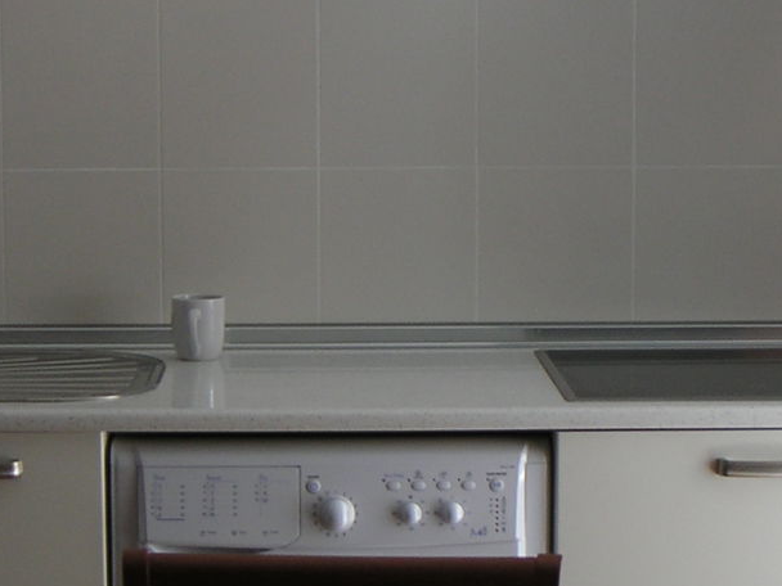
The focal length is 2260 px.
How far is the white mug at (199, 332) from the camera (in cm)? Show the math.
Edge pixels: (198, 294), (198, 362)
Actual size ≈ 10.4 cm
Size in pixels = 362 − 294 = 68 px
Distance = focal length × actual size / size in pixels = 2260 × 10.4 / 68 = 345.6 cm
